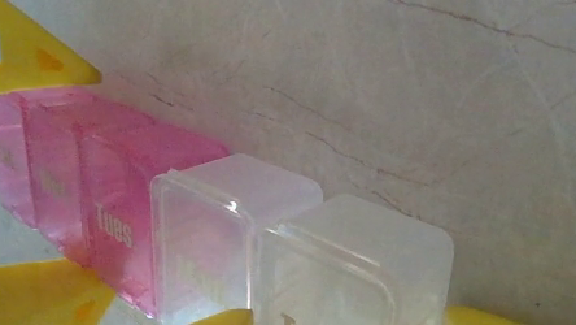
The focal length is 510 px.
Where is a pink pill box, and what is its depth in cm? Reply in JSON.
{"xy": [123, 159], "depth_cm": 10.6}
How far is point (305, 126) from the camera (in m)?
0.11
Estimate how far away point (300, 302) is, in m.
0.09
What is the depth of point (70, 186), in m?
0.12
